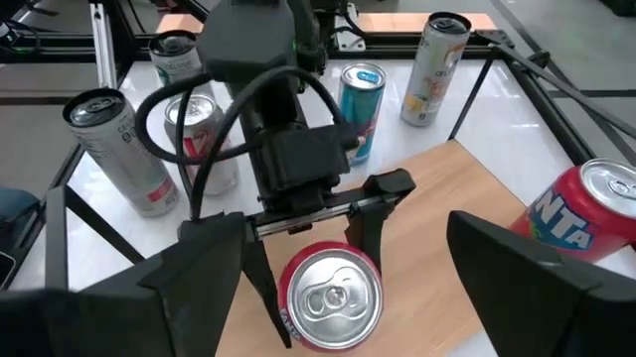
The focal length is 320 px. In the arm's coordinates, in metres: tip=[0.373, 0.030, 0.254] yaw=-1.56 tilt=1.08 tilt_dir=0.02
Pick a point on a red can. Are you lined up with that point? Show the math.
Red can: at (330, 292)
Where the gripper would land, going straight down: (337, 322)
Offset right in the picture ≈ -0.004 m
Offset up in the picture ≈ 0.016 m
Picture right, in the arm's axes = (cos(yaw), sin(yaw)) = (cos(-1.56), sin(-1.56)) = (0.011, -1.000)
Picture up, in the arm's axes = (-sin(yaw), cos(yaw)) = (1.000, 0.011)
Move = offset right * picture right + offset up * picture up = -0.004 * (0.011, -1.000) + 0.016 * (1.000, 0.011) = (0.016, 0.004) m
New position = tip + move = (0.373, 0.030) + (0.016, 0.004) = (0.389, 0.034) m
Length of the move = sqrt(0.016^2 + 0.004^2) = 0.016 m
Lined up (within 0.02 m)? 0.016 < 0.02, so yes
